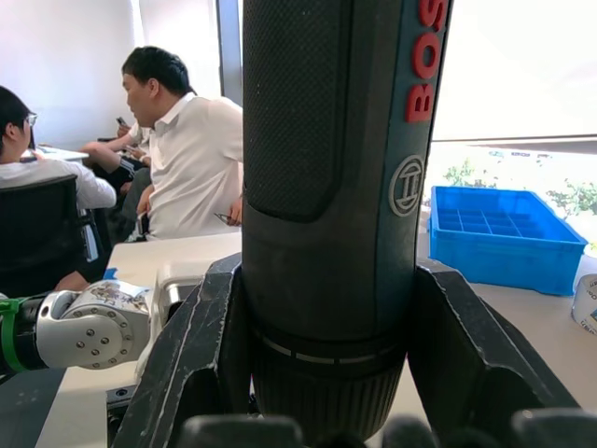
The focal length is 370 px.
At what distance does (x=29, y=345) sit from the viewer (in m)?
0.262

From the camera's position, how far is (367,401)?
7.8 cm

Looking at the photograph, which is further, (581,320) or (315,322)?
(581,320)

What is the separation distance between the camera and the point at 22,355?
0.263 metres

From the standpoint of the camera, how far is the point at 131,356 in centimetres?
28.9

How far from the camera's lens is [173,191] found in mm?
1139

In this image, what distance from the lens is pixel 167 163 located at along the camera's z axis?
114.0cm

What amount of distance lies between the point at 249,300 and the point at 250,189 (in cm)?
2.4

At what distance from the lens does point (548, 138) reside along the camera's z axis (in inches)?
31.26

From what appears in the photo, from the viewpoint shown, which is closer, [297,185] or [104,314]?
[297,185]

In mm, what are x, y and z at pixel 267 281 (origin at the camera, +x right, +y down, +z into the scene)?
(-6, 12, 70)

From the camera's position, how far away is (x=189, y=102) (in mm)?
1089

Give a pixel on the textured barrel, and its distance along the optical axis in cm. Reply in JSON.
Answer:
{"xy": [326, 167], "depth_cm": 5.8}

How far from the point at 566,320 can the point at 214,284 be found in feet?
1.567

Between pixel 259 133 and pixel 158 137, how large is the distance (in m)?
1.201

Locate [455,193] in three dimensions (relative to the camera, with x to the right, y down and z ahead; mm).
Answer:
(290, -50, 671)

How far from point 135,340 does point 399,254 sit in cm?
27.6

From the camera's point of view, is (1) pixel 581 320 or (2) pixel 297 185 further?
(1) pixel 581 320
